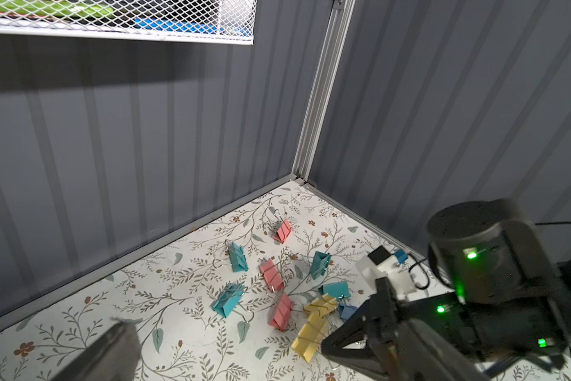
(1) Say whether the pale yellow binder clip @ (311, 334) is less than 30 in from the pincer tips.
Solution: Yes.
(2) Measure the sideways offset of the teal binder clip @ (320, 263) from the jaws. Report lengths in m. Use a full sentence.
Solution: The lateral offset of the teal binder clip @ (320, 263) from the gripper fingertips is 0.099 m right.
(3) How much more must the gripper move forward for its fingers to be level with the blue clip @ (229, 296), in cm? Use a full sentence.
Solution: The along-axis distance from the fingertips to the blue clip @ (229, 296) works out to 24.2 cm.
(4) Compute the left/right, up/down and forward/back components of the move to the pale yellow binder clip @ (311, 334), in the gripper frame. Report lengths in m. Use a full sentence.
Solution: The TCP reaches the pale yellow binder clip @ (311, 334) after a tool-frame translation of 0.068 m right, 0.273 m down and 0.194 m forward.
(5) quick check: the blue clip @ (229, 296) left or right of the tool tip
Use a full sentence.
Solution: The blue clip @ (229, 296) lies to the gripper's left.
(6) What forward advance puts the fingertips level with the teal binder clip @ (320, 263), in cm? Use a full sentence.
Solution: Measured along the approach axis, the fingertips are short of the teal binder clip @ (320, 263) by 30.8 cm.
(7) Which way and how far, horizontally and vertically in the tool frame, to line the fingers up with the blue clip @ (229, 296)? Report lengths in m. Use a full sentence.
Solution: Aligning the claw with the blue clip @ (229, 296) in the end effector's frame takes 0.052 m left and 0.256 m down.
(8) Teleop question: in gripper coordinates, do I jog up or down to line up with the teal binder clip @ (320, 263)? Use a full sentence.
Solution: In gripper coordinates, pointing straight at the teal binder clip @ (320, 263) requires the gripper to move down.
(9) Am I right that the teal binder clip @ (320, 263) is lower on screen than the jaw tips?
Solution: No.
